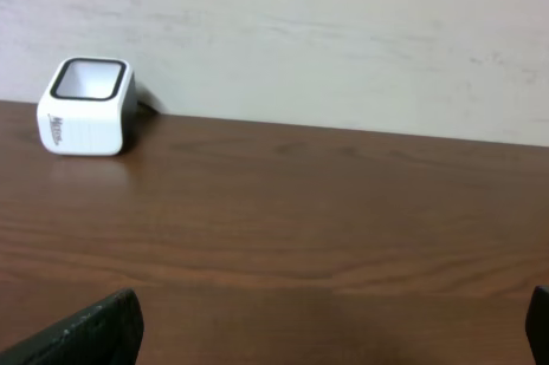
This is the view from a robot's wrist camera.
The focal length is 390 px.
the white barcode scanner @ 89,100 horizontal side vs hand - left
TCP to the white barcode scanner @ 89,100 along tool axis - 351 millimetres
